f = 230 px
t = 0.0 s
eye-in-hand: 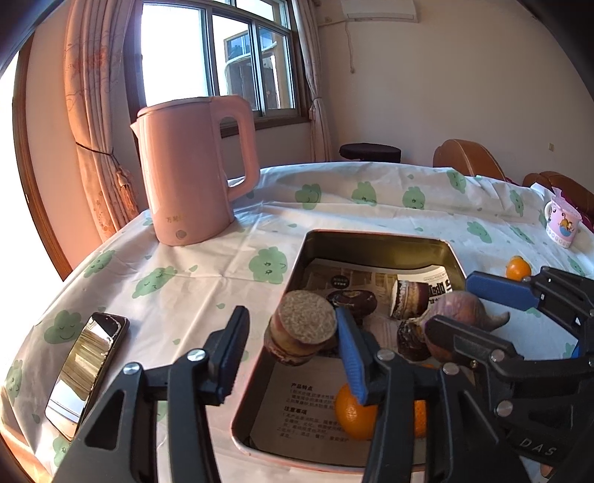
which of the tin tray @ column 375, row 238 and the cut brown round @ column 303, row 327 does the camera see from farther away That would be the tin tray.
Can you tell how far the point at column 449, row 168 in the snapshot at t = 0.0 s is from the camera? 14.5 inches.
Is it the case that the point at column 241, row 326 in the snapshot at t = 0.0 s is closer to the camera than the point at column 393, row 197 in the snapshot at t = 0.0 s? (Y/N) Y
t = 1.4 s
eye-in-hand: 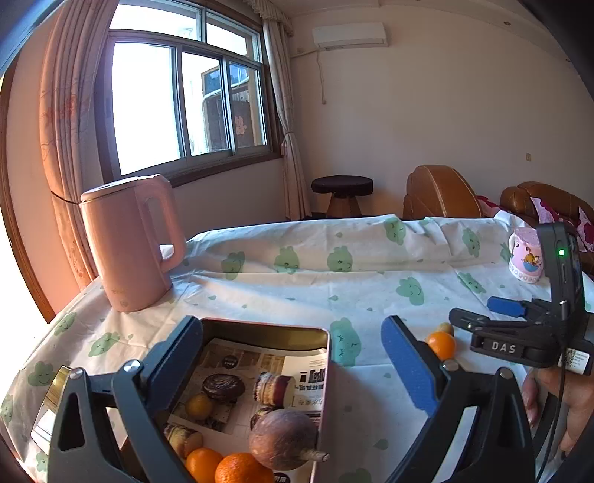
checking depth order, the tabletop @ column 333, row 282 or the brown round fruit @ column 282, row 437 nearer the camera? The brown round fruit is closest.
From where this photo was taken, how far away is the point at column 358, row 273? It's roughly 14.3 inches from the lens.
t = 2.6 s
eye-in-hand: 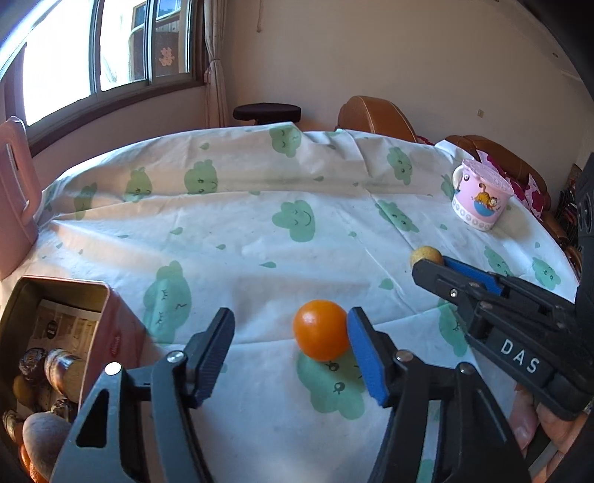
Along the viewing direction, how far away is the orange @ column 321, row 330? It's 4.8 inches away.
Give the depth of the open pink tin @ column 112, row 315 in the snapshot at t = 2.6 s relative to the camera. It's roughly 3.9 inches from the lens.
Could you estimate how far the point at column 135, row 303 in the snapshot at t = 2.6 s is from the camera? About 5.8 inches from the camera.
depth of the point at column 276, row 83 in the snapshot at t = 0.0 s Maybe 65.6 inches.
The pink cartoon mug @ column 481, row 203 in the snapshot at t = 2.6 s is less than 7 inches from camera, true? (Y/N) N
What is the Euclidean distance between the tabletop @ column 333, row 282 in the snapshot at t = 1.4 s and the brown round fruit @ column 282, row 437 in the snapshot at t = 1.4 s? The distance is about 10.6 inches.
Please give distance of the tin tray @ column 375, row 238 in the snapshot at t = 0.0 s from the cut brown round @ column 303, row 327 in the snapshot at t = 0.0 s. 5.8 inches
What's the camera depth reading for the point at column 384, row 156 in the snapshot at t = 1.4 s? Roughly 83.2 inches.
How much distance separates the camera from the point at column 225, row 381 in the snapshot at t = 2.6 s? Estimated at 4.7 inches.
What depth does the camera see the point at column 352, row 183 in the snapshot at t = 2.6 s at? Around 11.4 inches.
